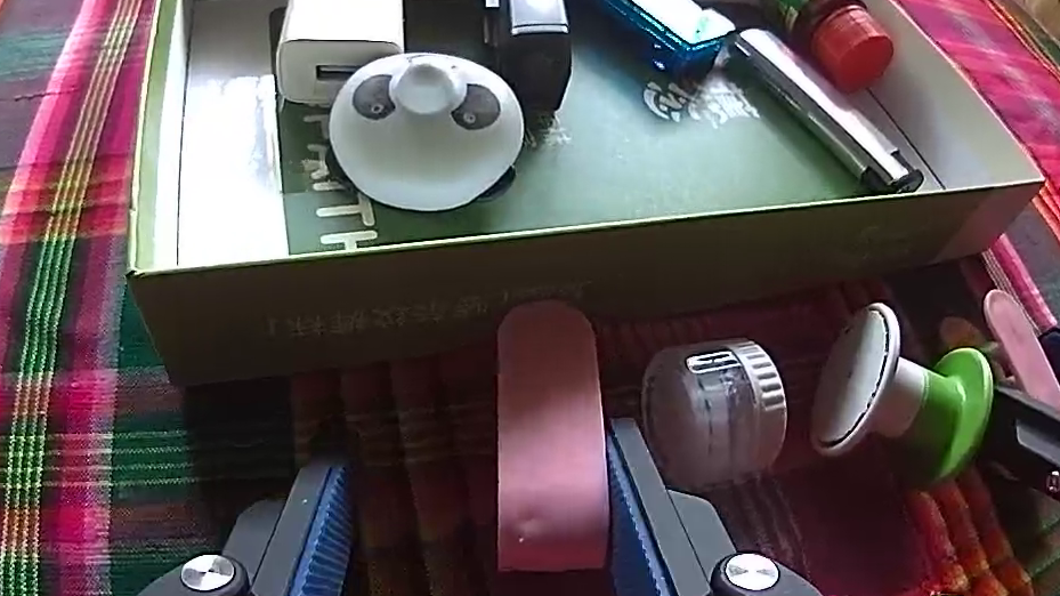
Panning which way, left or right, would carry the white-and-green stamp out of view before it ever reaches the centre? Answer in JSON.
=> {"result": "left"}
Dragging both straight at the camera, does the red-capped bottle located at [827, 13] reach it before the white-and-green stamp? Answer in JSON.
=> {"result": "no"}
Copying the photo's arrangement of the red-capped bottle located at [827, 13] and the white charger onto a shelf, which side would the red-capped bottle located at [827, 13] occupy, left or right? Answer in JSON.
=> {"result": "right"}
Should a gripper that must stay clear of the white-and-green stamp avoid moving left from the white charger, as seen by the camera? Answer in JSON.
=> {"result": "no"}
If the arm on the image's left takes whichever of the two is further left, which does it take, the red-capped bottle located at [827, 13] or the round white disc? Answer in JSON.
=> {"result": "the round white disc"}
